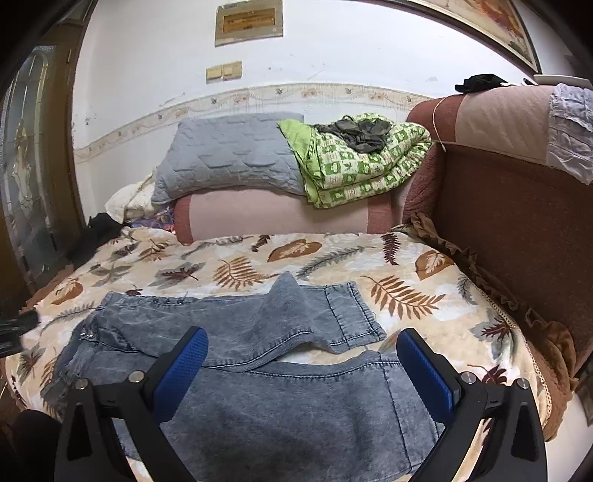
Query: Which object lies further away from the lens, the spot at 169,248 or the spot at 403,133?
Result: It's the spot at 169,248.
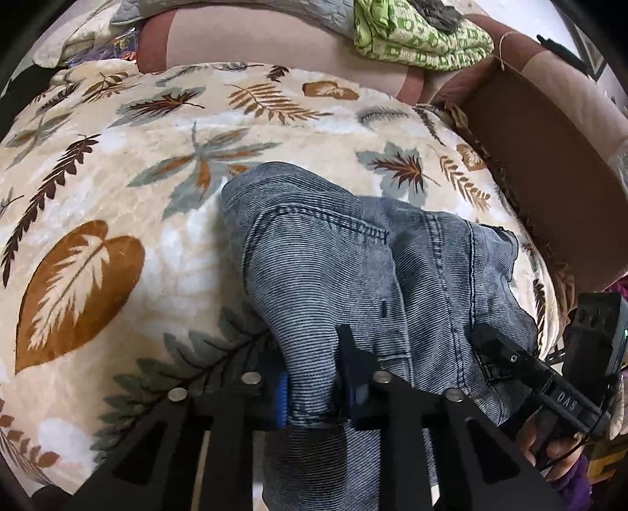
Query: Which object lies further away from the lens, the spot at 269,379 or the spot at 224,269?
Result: It's the spot at 224,269.
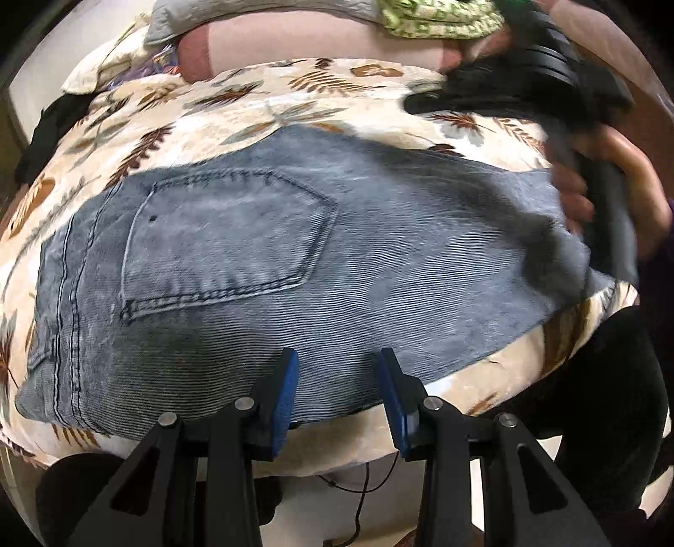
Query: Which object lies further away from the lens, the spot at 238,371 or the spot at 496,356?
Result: It's the spot at 496,356.
